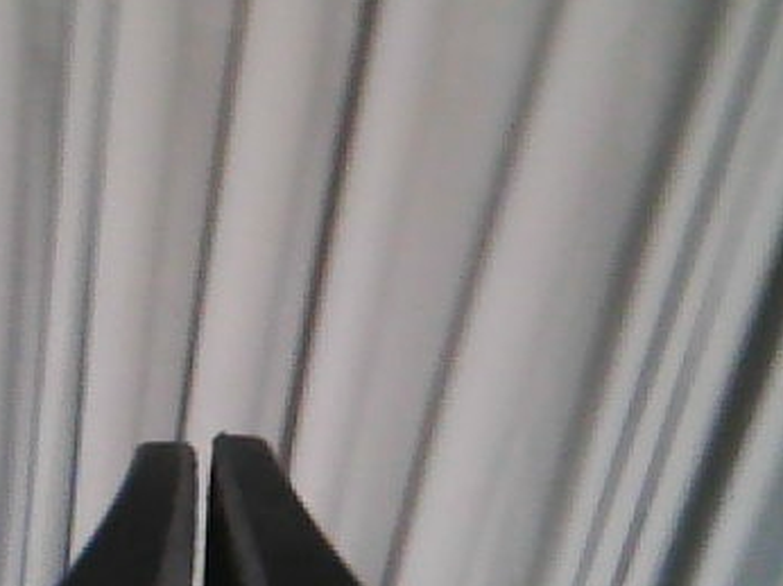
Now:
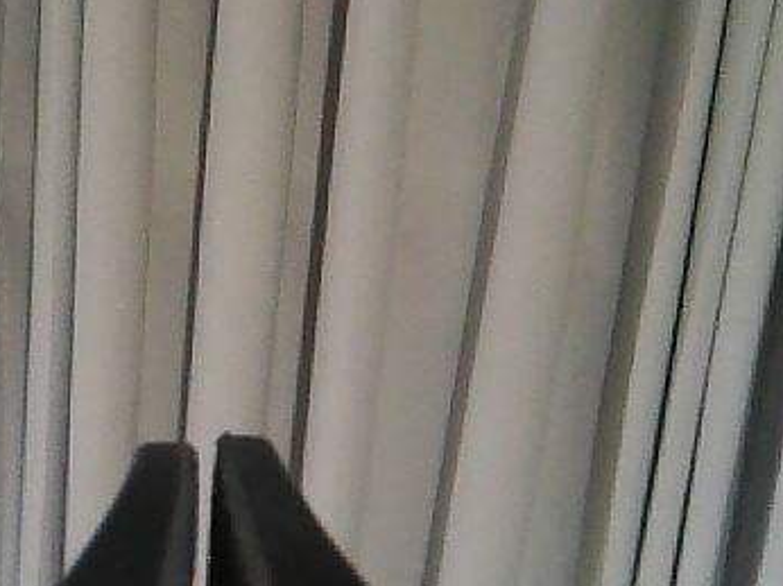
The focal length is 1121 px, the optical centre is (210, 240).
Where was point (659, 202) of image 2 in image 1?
[703, 85]
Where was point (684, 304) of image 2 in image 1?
[713, 187]
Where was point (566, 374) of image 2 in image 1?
[586, 246]
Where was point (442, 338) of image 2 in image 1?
[466, 204]
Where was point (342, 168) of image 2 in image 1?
[382, 32]
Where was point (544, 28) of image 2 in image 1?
out of view
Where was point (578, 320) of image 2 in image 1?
[604, 195]
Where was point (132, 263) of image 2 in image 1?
[162, 116]
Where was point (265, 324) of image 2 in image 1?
[292, 182]
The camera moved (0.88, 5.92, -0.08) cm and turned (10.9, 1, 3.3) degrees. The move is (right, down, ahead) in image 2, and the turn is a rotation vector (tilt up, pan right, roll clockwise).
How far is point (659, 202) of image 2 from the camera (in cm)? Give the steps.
Same point in image 1: (703, 85)
Lens distortion: small
With the camera's turn undone = (703, 85) rotated by (-10.9, -1, -3.3) degrees = (671, 272)
Disparity in y = 272 - 202 = 70 px
Pixels from centre = 272 - 240 = 32 px
Depth = (focal length · move down - pixels from centre · move ahead) / disparity = (1121 · 5.92 - 32 · (-0.08)) / 70 = (6636.32 - (-2.56)) / 70 = 6638.88 / 70 = 94.8 cm
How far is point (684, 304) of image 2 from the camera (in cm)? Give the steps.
Same point in image 1: (713, 187)
Lens distortion: small
With the camera's turn undone = (713, 187) rotated by (-10.9, -1, -3.3) degrees = (695, 372)
Disparity in y = 372 - 304 = 68 px
Pixels from centre = 372 - 240 = 132 px
Depth = (focal length · move down - pixels from centre · move ahead) / disparity = (1121 · 5.92 - 132 · (-0.08)) / 68 = (6636.32 - (-10.56)) / 68 = 6646.88 / 68 = 97.7 cm
